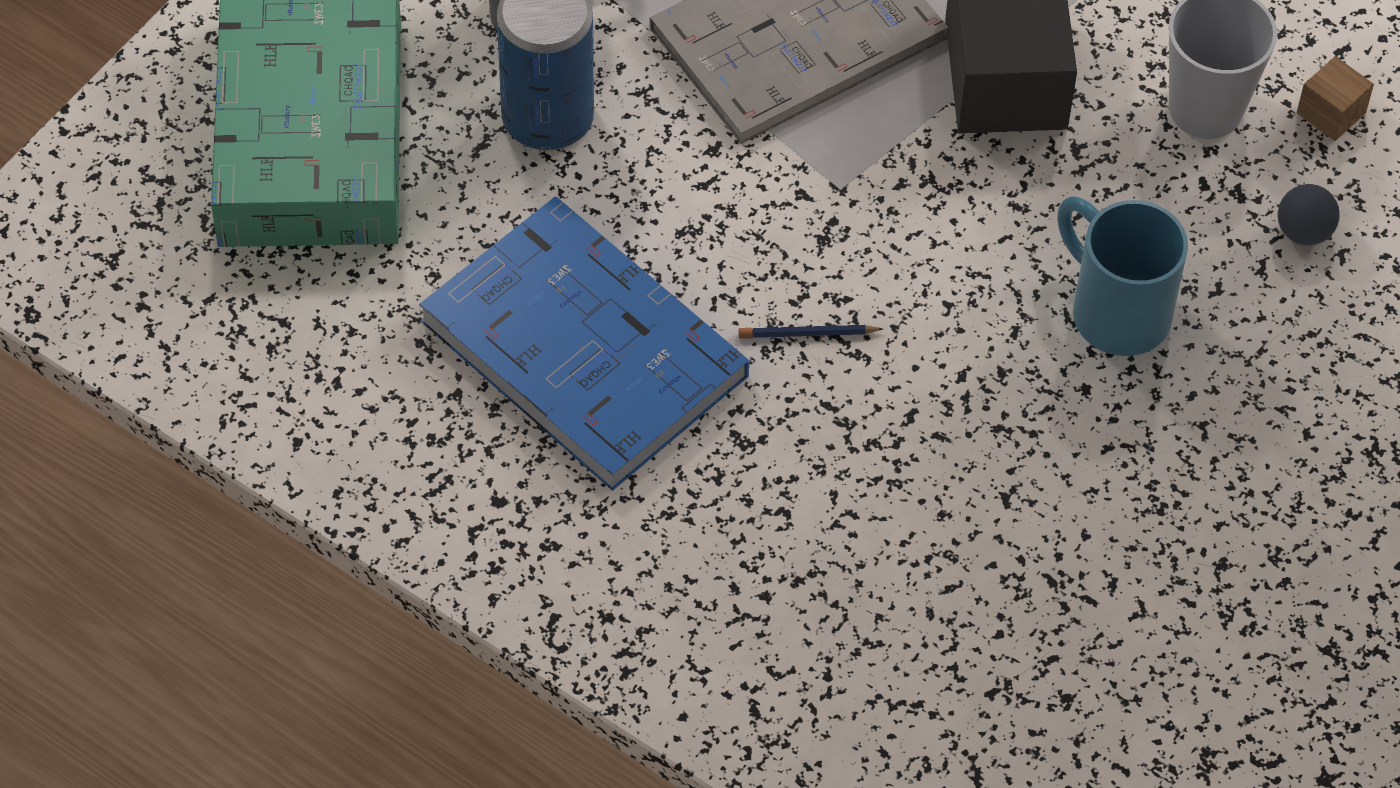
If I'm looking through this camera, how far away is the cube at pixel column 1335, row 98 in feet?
8.9ft.
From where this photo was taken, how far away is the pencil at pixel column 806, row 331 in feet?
8.6ft.
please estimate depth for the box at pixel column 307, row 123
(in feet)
8.7ft.
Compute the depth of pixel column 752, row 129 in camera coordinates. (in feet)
8.9ft.
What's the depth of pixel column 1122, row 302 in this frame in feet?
8.5ft.
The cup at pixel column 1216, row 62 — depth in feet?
9.0ft.
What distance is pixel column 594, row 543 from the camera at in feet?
8.4ft.
